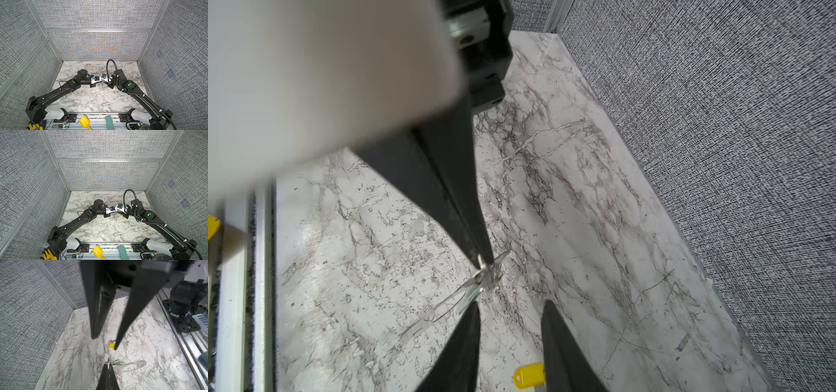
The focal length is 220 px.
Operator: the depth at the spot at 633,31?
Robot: 554 mm
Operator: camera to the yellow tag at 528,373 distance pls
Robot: 305 mm
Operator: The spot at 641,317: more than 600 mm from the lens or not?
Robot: no
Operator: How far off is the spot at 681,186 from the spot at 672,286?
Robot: 222 mm
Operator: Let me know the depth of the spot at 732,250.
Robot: 463 mm
